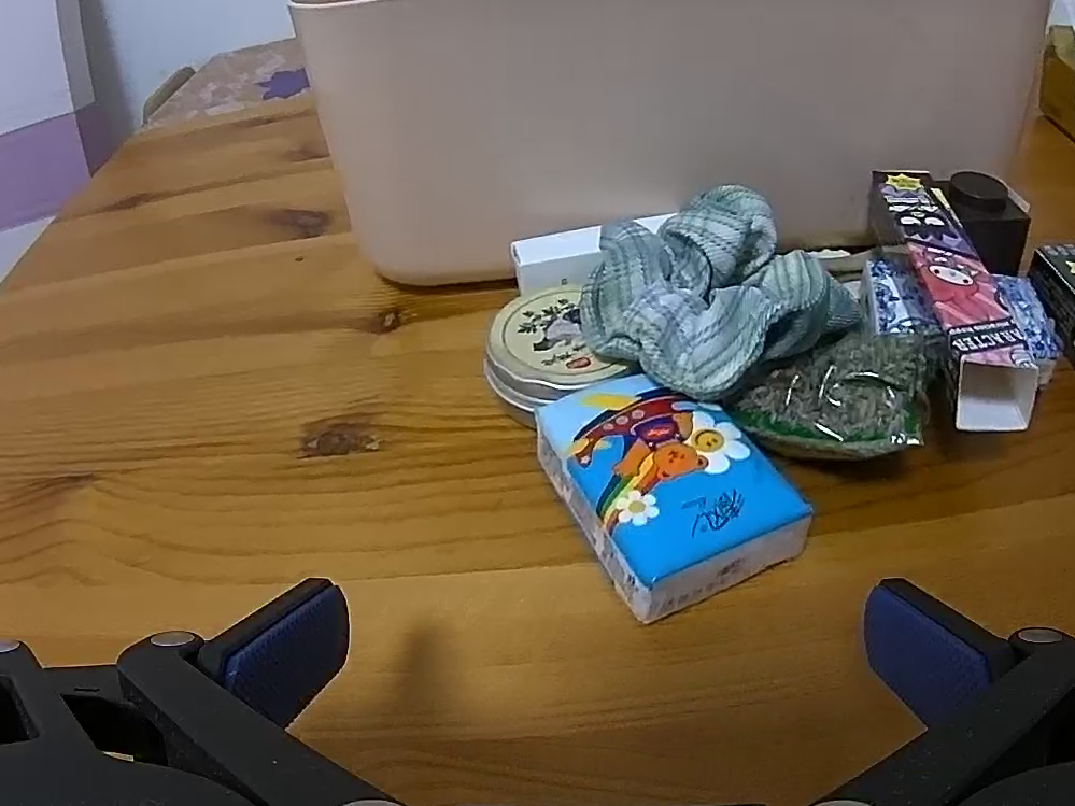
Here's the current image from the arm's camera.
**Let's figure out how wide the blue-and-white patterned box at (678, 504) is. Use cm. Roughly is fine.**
5 cm

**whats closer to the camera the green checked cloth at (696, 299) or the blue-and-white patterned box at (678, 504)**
the blue-and-white patterned box

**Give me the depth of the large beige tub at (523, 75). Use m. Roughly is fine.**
0.23 m

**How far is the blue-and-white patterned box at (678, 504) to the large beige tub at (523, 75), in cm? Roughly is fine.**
13 cm

